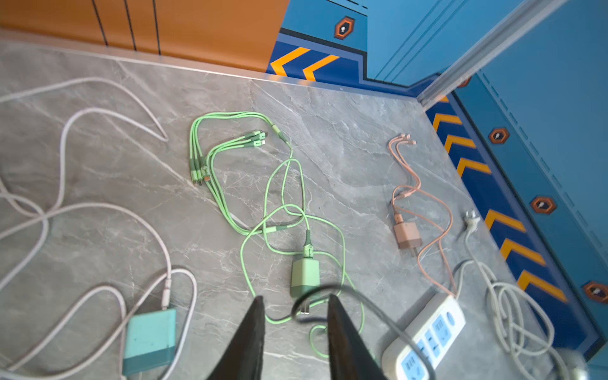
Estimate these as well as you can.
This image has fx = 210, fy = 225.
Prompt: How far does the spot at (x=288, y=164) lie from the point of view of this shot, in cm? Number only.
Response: 38.3

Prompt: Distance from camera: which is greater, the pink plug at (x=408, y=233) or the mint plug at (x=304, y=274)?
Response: pink plug

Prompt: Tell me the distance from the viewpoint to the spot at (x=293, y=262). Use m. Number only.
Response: 0.307

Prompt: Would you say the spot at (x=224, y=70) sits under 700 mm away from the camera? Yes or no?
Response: Yes.

